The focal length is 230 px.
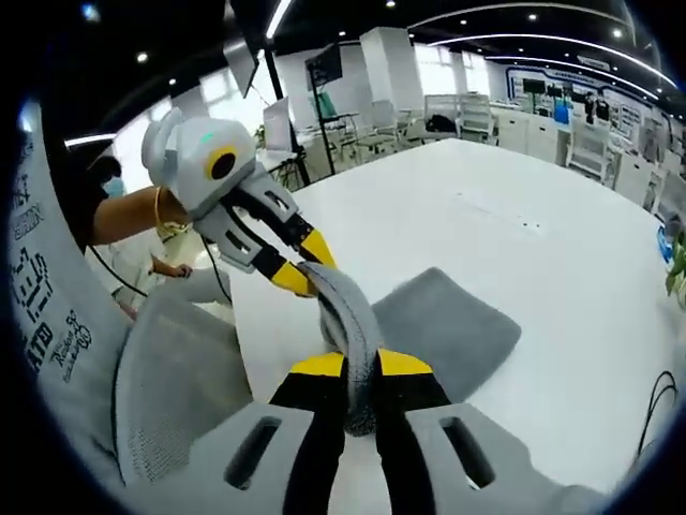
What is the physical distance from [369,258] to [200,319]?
32.9 cm

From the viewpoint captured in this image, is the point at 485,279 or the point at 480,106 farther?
the point at 480,106

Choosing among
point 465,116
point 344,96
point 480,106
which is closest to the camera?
point 480,106

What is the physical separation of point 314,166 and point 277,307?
2.95 m

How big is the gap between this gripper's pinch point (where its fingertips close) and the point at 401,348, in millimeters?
167

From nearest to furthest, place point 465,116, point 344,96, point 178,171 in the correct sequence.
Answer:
point 178,171, point 465,116, point 344,96

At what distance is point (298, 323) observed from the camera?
0.34m

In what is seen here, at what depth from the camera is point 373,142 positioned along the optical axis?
296.9 centimetres

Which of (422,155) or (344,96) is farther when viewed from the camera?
(344,96)

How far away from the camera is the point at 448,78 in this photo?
4.31m

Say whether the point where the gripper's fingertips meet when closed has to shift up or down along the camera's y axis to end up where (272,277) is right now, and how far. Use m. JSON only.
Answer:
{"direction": "up", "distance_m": 0.033}

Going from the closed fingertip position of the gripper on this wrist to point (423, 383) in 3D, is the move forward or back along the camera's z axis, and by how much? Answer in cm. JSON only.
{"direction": "back", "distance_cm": 5.4}

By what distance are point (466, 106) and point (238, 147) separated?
10.151ft

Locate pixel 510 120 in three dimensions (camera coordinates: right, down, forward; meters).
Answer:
(1.811, -1.509, 1.858)

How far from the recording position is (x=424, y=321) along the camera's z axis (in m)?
0.29

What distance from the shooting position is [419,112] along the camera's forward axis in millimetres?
3062

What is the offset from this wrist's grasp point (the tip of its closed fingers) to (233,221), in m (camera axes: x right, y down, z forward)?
(-0.117, -0.080, 0.048)

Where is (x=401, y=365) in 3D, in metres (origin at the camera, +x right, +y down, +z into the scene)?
(0.020, 0.051, 0.090)

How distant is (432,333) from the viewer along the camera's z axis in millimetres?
278

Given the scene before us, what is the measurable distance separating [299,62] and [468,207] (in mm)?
5289

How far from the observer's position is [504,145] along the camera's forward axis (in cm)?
210.1

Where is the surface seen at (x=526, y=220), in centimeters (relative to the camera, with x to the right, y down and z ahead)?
(39.3, -6.9, 41.0)

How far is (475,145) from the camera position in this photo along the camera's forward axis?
3.005 feet

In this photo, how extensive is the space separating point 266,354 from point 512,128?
2.97 m

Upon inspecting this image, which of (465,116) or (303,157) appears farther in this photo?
(465,116)

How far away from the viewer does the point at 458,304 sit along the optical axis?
0.30 metres

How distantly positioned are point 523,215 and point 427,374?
526 mm
